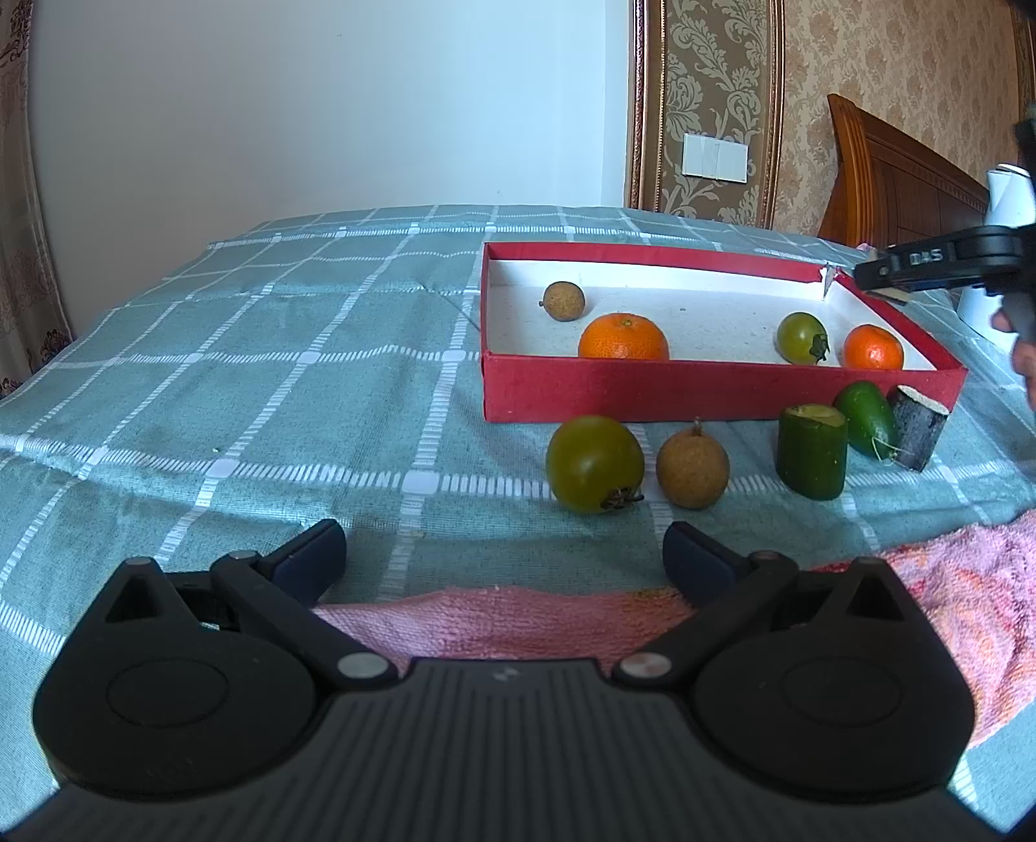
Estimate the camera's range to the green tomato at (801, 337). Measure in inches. 9.9 in
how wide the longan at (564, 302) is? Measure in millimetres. 28 mm
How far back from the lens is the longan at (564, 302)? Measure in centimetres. 29.2 cm
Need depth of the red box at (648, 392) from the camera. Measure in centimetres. 20.4 cm
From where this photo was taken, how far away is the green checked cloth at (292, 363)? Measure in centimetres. 26.4 cm
